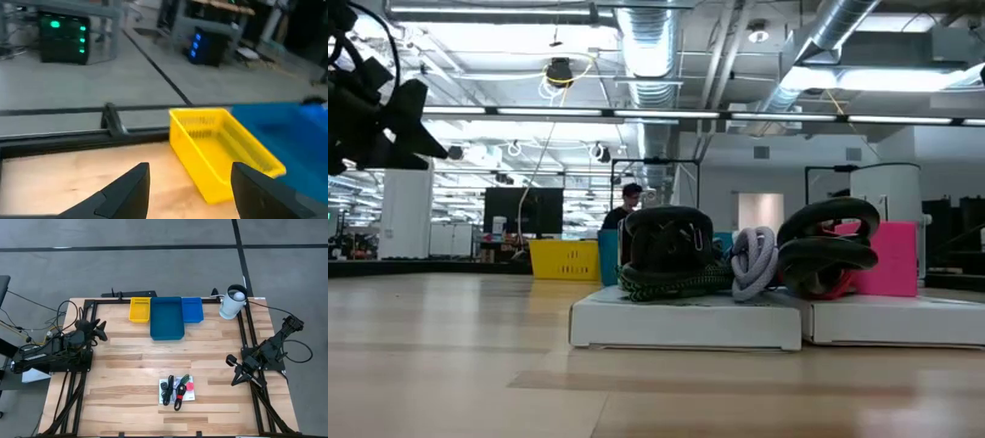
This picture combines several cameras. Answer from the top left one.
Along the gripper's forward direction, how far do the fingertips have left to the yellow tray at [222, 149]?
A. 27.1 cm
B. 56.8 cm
A
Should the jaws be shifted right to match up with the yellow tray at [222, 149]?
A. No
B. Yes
B
